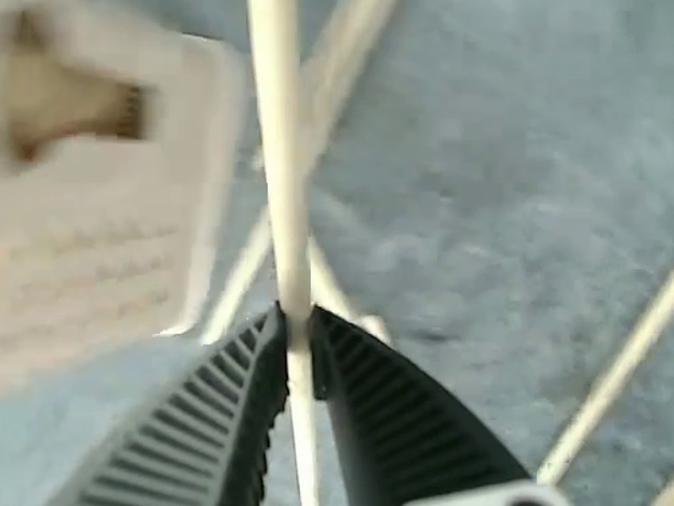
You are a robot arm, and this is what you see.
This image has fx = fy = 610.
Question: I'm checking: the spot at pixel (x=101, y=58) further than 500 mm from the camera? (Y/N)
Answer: N

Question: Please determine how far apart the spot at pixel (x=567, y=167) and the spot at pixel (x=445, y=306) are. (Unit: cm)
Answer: 7.3 cm

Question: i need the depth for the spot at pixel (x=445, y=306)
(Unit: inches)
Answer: 9.9 in

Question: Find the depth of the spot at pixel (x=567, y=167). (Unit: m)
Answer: 0.230 m

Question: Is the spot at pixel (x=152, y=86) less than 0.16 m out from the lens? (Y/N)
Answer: N

